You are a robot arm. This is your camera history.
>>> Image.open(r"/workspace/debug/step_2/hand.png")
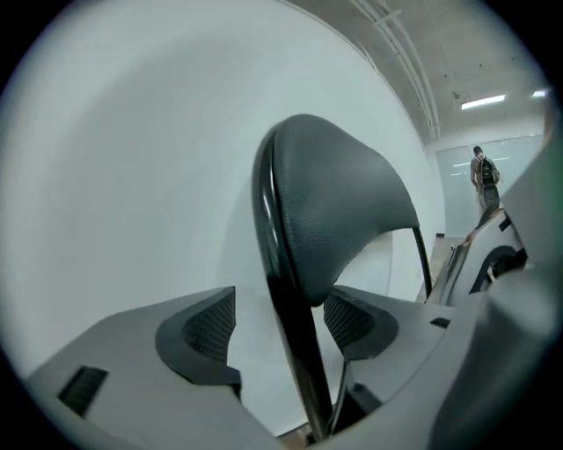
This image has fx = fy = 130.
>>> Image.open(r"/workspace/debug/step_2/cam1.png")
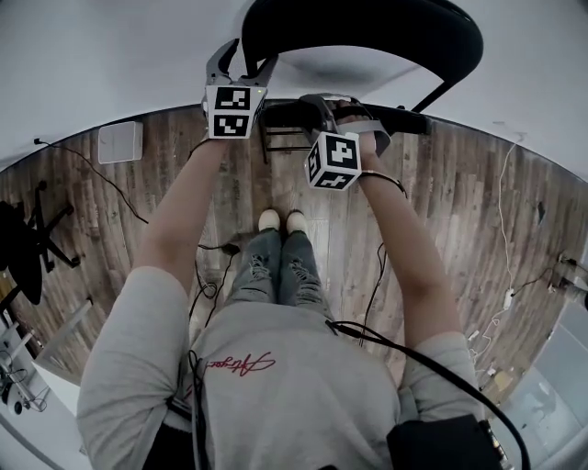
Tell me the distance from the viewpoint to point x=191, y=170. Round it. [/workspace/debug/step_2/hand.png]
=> Roughly 14 cm.
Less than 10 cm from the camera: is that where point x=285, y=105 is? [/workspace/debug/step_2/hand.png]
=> no
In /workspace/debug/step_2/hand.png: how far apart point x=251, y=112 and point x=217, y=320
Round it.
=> Approximately 25 cm.
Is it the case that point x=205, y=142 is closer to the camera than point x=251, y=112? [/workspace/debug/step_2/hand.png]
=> yes
